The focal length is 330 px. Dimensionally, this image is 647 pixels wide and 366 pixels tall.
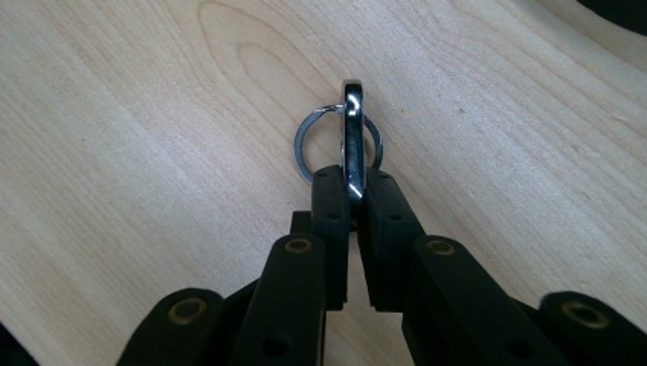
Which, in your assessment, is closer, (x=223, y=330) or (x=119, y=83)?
(x=223, y=330)

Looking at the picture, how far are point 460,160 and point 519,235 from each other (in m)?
0.033

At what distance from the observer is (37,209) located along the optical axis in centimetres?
12.4

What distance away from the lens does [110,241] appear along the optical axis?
122mm

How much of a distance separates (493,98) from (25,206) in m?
0.176

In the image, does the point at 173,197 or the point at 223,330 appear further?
the point at 173,197

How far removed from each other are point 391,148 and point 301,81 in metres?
0.040

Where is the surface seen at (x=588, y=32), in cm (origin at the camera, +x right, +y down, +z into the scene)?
(9.0, -5.1, 11.1)

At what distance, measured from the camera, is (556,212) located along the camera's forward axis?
0.369 feet

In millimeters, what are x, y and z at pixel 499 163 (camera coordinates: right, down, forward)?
(61, -7, 114)

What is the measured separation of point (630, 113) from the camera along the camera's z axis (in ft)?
0.363

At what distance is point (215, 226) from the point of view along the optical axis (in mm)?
120

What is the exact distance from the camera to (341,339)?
0.385 ft

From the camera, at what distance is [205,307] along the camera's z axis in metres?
0.059

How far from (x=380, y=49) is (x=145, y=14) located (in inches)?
3.42

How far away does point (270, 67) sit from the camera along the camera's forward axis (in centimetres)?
11.8

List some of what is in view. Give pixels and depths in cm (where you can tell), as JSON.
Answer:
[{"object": "key ring", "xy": [305, 144]}, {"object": "shiny metal clip", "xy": [353, 141], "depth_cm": 9.0}]
